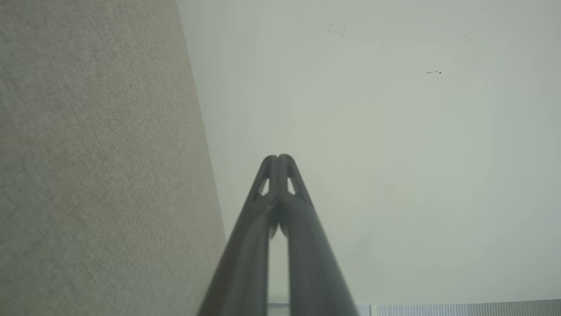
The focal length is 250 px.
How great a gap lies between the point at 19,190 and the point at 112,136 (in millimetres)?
73

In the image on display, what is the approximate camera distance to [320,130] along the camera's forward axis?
0.618 metres

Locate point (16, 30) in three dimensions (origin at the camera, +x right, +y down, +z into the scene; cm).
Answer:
(-13.9, -6.7, 12.0)

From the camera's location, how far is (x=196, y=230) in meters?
0.368

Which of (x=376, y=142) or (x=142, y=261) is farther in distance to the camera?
(x=376, y=142)

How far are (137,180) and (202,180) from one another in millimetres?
165

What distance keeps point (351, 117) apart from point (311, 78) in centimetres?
13.8

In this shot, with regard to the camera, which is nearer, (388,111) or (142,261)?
(142,261)

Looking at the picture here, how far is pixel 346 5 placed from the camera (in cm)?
46.8

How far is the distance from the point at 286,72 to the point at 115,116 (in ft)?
1.365

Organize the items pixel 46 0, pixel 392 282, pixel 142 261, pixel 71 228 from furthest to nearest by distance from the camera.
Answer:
pixel 392 282
pixel 142 261
pixel 71 228
pixel 46 0

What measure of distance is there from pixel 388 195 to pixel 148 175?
0.626m

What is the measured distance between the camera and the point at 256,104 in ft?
1.977

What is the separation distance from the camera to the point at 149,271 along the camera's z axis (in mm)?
251

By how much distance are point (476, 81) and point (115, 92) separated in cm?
67.2

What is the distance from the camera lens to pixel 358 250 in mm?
799

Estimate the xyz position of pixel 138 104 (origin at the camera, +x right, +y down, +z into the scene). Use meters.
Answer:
(-0.131, -0.050, 0.226)

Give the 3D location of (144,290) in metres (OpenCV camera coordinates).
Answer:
(-0.132, 0.129, 0.245)

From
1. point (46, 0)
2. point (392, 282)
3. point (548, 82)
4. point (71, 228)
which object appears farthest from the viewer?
point (392, 282)

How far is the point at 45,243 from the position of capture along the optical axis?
0.475ft

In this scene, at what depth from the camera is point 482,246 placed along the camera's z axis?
2.494ft

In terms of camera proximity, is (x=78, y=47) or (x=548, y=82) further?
(x=548, y=82)

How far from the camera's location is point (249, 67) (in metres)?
0.547
